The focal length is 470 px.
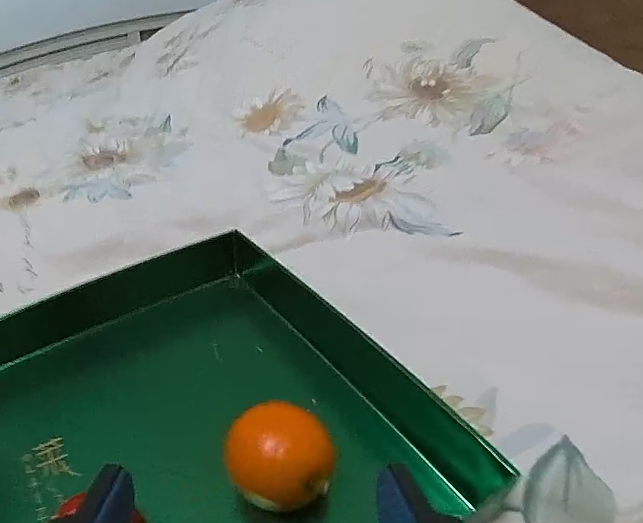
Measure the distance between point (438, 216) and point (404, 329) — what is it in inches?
5.01

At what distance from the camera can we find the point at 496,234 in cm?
32.7

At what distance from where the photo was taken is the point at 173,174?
16.80 inches

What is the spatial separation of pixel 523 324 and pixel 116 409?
0.736ft

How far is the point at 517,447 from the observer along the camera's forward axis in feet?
0.60

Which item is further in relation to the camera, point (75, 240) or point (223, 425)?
point (75, 240)

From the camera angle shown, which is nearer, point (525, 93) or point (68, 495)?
point (68, 495)

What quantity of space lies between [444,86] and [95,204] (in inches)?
15.19

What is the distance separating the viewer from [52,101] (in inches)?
30.79

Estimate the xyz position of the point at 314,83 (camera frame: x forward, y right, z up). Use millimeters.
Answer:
(541, -3, 216)

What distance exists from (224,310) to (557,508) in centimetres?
20.7

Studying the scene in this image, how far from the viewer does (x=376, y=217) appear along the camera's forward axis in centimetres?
34.4

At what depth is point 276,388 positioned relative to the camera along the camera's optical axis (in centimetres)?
22.2

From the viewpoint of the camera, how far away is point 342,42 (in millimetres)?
582

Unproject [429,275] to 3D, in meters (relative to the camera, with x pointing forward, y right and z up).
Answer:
(0.292, 0.068, -0.007)

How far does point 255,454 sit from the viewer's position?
150 millimetres

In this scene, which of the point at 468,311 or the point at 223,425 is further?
the point at 468,311

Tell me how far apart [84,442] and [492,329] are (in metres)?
0.22

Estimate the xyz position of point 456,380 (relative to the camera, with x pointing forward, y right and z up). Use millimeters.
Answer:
(220, 68, -56)

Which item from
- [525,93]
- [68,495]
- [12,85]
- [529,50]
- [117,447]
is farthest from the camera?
[12,85]

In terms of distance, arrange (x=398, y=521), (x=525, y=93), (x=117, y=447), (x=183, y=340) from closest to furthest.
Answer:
(x=398, y=521) → (x=117, y=447) → (x=183, y=340) → (x=525, y=93)

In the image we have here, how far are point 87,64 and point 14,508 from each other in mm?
1228

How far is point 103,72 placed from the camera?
0.94 m
